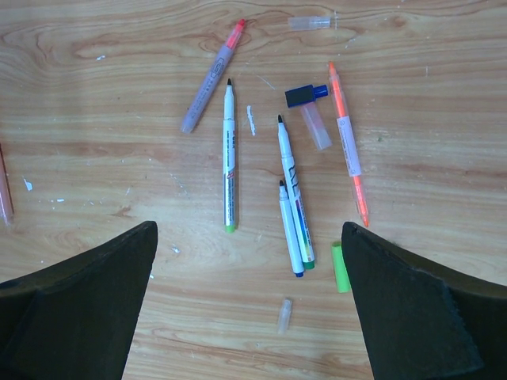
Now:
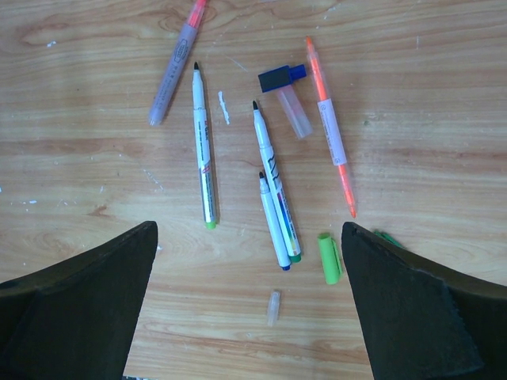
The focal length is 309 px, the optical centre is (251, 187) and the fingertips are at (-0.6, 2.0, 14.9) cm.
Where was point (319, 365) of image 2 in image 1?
[327, 379]
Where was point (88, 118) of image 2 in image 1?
[124, 124]
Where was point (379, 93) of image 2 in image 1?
[392, 114]
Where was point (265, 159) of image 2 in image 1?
[286, 168]
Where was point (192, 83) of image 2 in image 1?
[224, 97]
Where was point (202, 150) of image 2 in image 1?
[228, 157]
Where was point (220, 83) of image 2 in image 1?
[249, 98]
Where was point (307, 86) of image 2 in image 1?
[328, 104]
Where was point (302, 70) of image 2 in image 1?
[324, 90]
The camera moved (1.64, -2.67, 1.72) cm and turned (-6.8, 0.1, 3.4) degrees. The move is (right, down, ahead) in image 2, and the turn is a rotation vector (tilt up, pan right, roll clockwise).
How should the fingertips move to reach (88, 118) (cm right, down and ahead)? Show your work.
In image 1: (124, 124)
Lens distortion: small
Without the rotation = (124, 124) rotated by (6.8, -0.1, -3.4) degrees = (115, 93)
Disparity in x = 115 - 88 = 27 px
Pixels from centre = 115 - 251 = -136 px
Depth = (focal length * move right - pixels from centre * move ahead) / disparity = (309 * 1.64 - (-136) * 1.72) / 27 = (506.76 - (-233.92)) / 27 = 740.68 / 27 = 27.4 cm
Right of the camera ~ -14.6 cm
Down from the camera ~ -6.2 cm
From the fingertips = (right, down, depth) - fingertips = (-14.6, -6.2, 27.4) - (-0.6, 2.0, 14.9) = (-14.0, -8.2, 12.5) cm
Between the fingers? no
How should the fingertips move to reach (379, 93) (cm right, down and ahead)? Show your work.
In image 1: (392, 114)
Lens distortion: small
Without the rotation = (392, 114) rotated by (6.8, -0.1, -3.4) degrees = (391, 65)
Disparity in y = 65 - 93 = -28 px
Pixels from centre = 65 - 187 = -122 px
Depth = (focal length * move down - pixels from centre * move ahead) / disparity = (309 * (-2.67) - (-122) * 1.72) / (-28) = (-825.03 - (-209.84)) / (-28) = -615.19 / (-28) = 22.0 cm
Right of the camera = (x - centre x) * depth / focal length = (379 - 251) * 22.0 / 309 = 9.1 cm
Down from the camera = (y - centre y) * depth / focal length = (93 - 187) * 22.0 / 309 = -6.7 cm
From the fingertips = (right, down, depth) - fingertips = (9.1, -6.7, 22.0) - (-0.6, 2.0, 14.9) = (9.7, -8.7, 7.1) cm
Between the fingers? no
